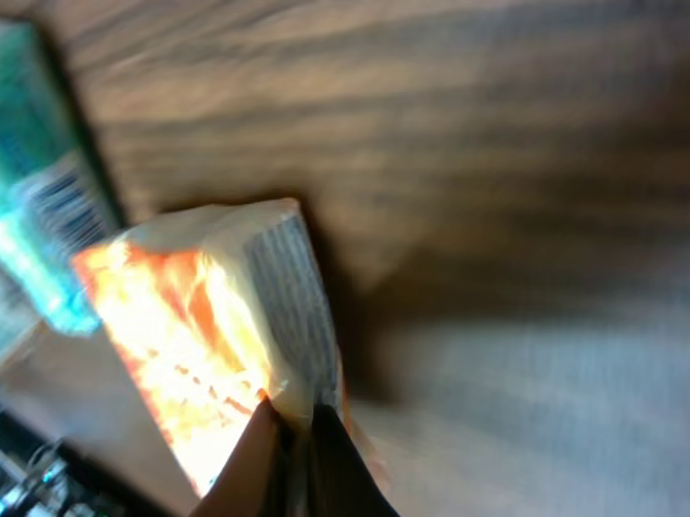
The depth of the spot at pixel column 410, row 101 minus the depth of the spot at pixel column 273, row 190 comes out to -2.4 cm.
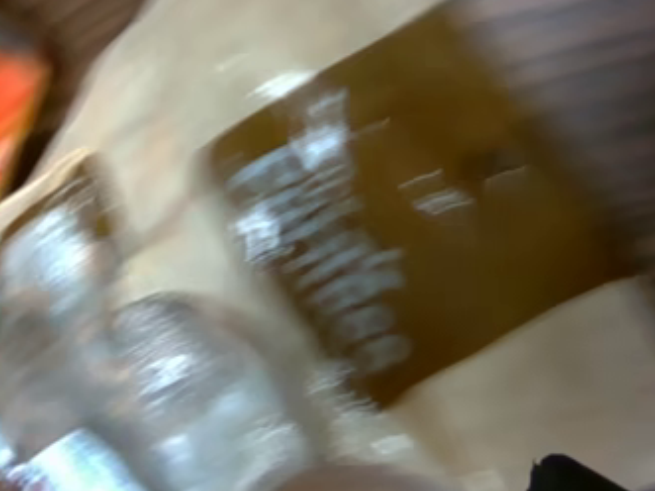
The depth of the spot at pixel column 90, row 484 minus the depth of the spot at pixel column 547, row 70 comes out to 5.3 cm.
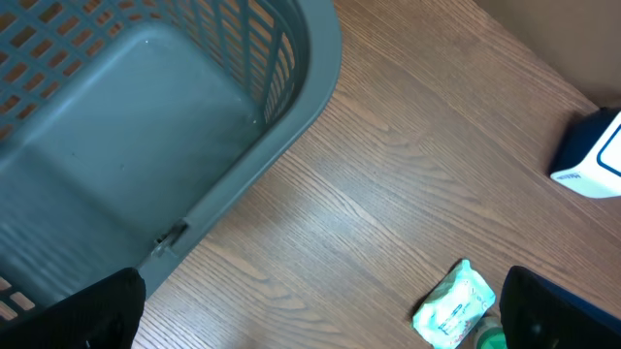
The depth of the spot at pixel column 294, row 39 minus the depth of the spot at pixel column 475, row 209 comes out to -27.7 cm.
